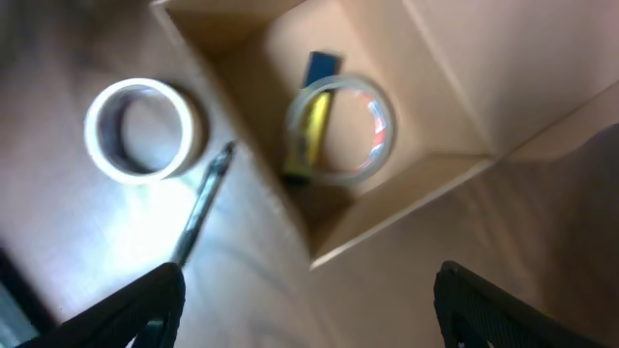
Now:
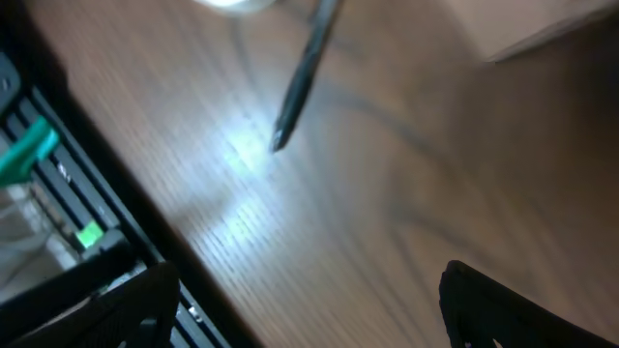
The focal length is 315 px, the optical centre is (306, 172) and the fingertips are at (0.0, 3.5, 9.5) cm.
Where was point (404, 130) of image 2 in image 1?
[263, 271]
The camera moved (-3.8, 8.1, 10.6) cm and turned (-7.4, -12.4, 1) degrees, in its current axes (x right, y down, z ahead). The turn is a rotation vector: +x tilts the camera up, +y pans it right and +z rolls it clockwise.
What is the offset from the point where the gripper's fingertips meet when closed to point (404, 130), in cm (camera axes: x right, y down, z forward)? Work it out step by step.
Same point in image 1: (263, 271)
Lens distortion: small
With the camera's turn undone = (263, 271) rotated by (7.4, 12.4, -1) degrees = (333, 227)
Parallax in y = 227 − 130 = 97 px
Pixels from centre = 227 − 172 = 55 px
Depth = (focal length × move down − pixels from centre × move ahead) / parallax = (315 × 8.1 − 55 × 10.6) / 97 = (2551.5 − 583) / 97 = 1968.5 / 97 = 20.3 cm
Right of the camera = (x − centre x) × depth / focal length = (404 − 306) × 20.3 / 315 = 6.3 cm
Down from the camera = (y − centre y) × depth / focal length = (130 − 172) × 20.3 / 315 = -2.7 cm
From the fingertips = (right, down, depth) − fingertips = (6.3, -2.7, 20.3) − (0.0, 3.5, 9.5) = (6.3, -6.2, 10.8) cm
Between the fingers? no
